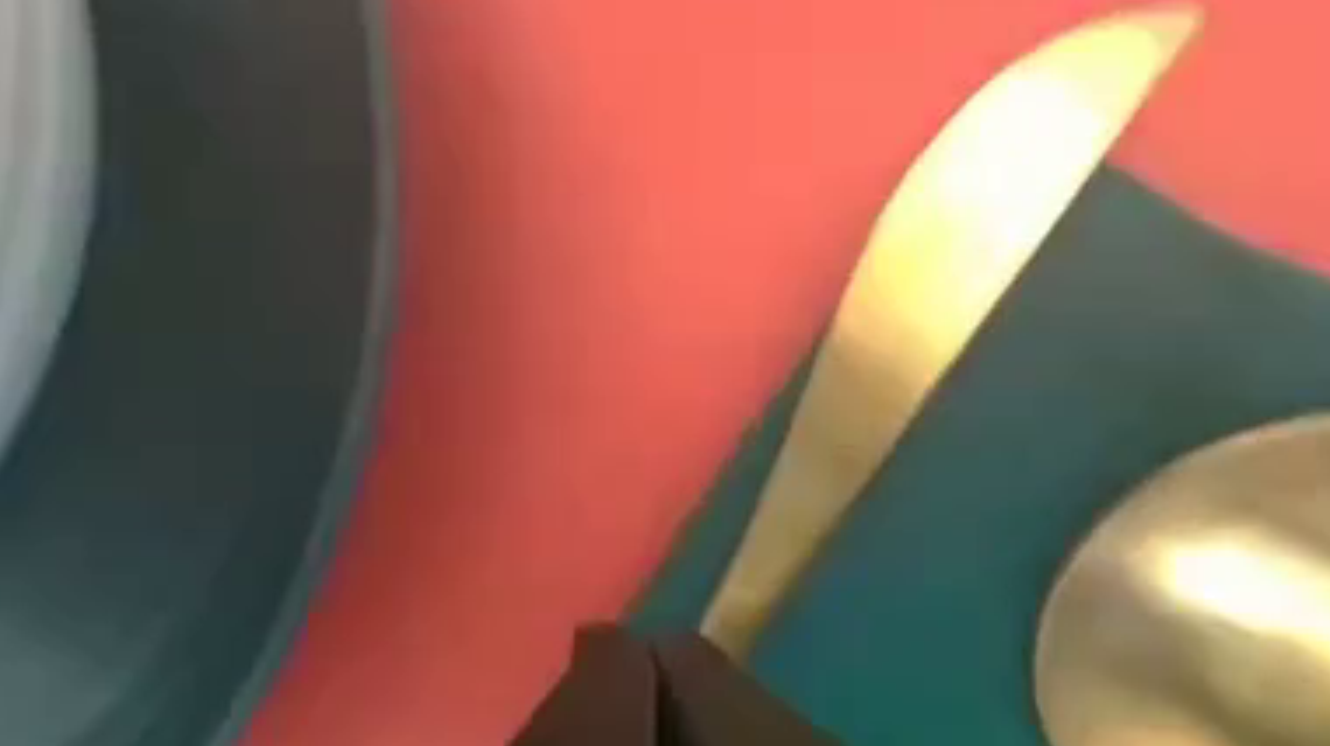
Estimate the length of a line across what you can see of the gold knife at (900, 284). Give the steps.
Real size ≈ 1.5 cm
Edge pixels: (861, 256), (971, 336)
Size in the image = √((971 − 861)² + (336 − 256)²) = 136 px
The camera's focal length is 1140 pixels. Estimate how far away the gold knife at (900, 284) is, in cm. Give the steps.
Distance = focal length × real size / size in the image = 1140 × 1.5 / 136 = 12.6 cm
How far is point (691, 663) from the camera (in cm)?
9.9
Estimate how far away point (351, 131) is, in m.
0.141
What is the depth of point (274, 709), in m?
0.154
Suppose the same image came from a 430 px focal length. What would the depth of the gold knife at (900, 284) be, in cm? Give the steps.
Distance = focal length × real size / size in the image = 430 × 1.5 / 136 = 4.7 cm
